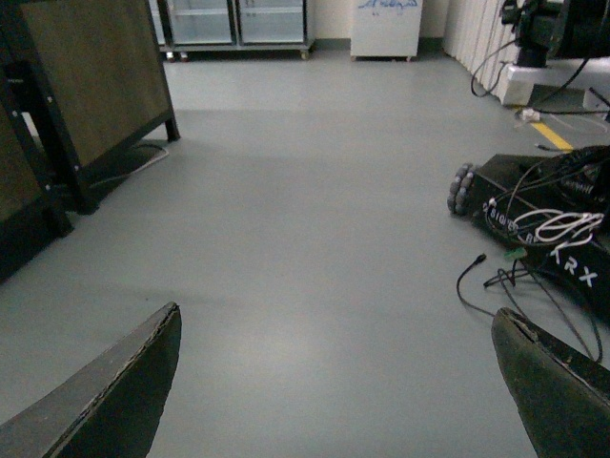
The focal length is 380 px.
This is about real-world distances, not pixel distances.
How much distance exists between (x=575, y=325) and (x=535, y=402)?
0.818 m

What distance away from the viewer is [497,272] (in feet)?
2.957

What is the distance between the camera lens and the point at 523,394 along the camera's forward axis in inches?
3.42

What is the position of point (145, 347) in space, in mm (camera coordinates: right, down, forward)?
(-34, 24, 80)

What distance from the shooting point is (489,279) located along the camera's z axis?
882mm

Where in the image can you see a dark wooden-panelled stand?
[86, 95]

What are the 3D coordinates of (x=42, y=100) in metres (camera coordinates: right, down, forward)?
(-0.726, -0.366, 1.036)

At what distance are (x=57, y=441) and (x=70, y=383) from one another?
0.014m

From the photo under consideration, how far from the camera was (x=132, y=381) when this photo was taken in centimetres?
7.6

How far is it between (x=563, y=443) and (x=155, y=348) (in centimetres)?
8.8

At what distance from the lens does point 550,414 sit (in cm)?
7.9

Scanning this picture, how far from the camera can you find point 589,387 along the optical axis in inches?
2.75

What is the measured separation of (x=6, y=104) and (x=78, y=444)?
118.6cm

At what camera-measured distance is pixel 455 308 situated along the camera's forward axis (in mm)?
798

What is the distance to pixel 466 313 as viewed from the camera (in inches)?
30.88
